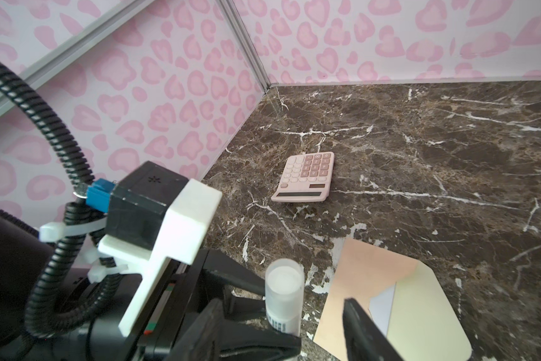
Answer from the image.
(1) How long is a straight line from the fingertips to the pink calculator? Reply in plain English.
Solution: The pink calculator is located 14.7 in from the end effector's fingertips.
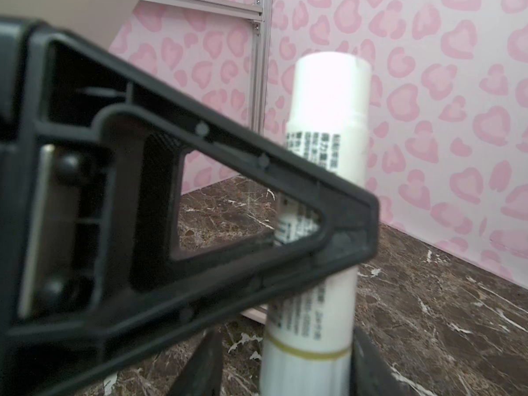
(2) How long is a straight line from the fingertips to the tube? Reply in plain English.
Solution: The tube is located 0.8 in from the end effector's fingertips.
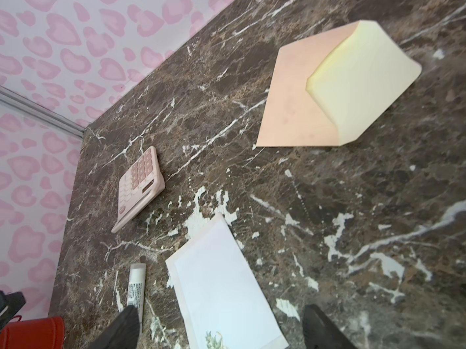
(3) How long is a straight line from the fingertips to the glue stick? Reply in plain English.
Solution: The glue stick is located 12.4 in from the end effector's fingertips.
